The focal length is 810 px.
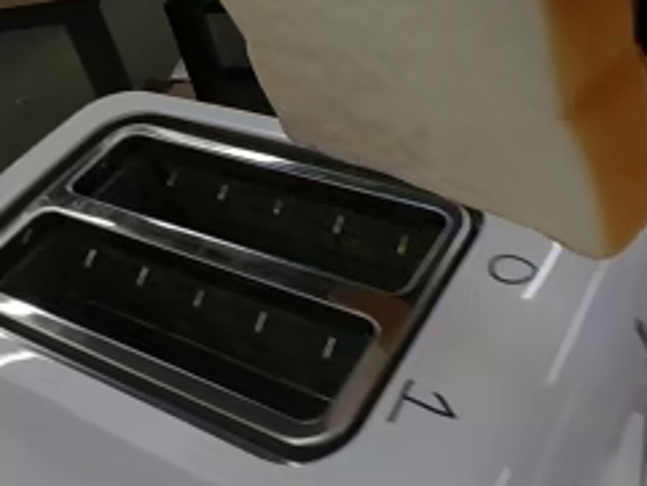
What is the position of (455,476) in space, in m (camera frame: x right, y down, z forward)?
(0.030, 0.054, 0.187)

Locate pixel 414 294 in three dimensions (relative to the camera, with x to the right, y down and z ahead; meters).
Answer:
(0.026, 0.015, 0.230)

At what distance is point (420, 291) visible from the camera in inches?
9.07

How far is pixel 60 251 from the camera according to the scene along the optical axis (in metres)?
0.294

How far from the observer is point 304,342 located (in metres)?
0.249

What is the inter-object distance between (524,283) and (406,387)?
0.154 ft

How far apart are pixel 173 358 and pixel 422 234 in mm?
97

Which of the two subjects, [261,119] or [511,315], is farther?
[261,119]

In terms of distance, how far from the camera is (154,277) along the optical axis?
0.911 feet

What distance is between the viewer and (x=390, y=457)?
7.59 inches

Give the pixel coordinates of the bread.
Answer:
(452, 76)

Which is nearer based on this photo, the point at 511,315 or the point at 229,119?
the point at 511,315

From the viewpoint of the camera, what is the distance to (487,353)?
0.210m

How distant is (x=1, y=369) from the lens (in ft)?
0.778

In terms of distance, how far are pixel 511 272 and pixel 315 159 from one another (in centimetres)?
8.9

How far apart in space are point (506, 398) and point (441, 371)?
18 millimetres

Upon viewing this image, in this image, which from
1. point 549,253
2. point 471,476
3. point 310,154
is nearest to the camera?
point 471,476

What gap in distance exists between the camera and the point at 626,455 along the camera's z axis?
22.7cm
